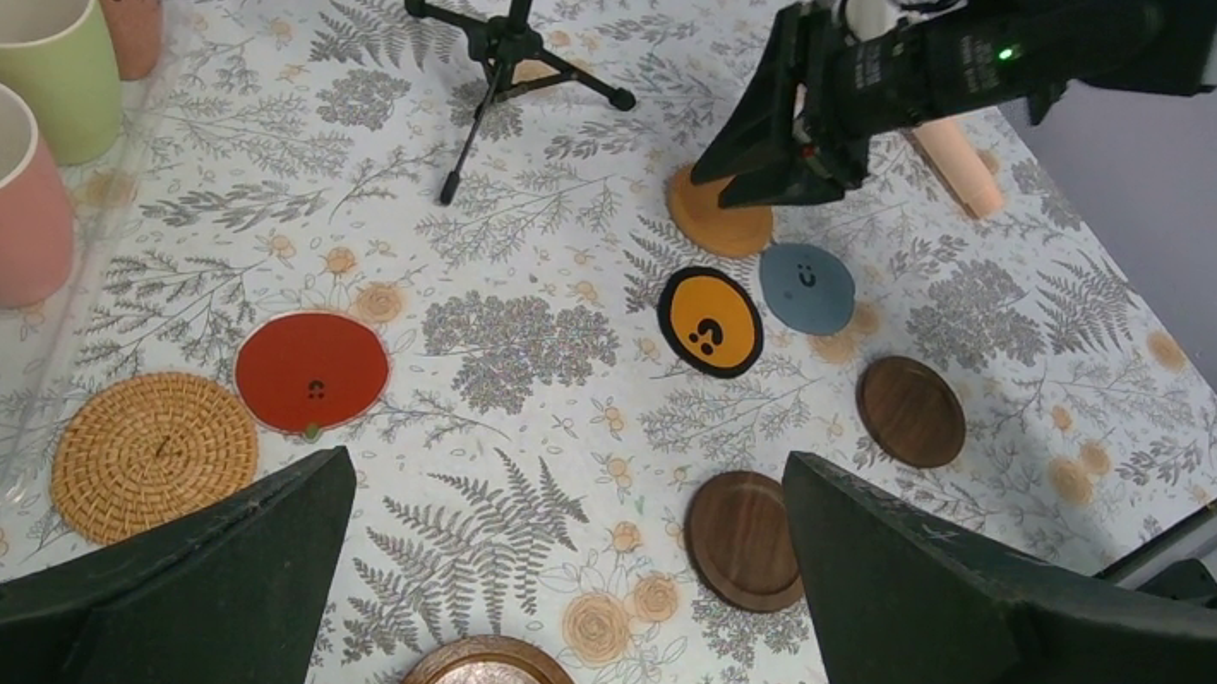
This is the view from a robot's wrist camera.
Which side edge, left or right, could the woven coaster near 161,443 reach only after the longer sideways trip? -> right
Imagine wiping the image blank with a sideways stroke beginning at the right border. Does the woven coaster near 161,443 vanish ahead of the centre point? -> no
